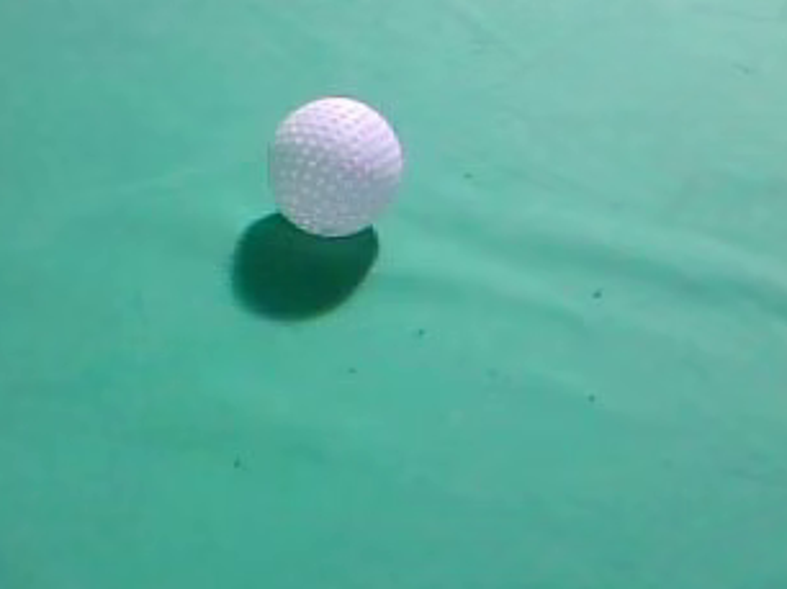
(1) How wide should I open the fingers to get around the white dimpled ball seen at column 333, row 155, in m?
Solution: I'd put it at 0.038 m.
(2) How much distance separates the camera from the white dimpled ball seen at column 333, row 155, in m?
Solution: 0.357 m from the camera.
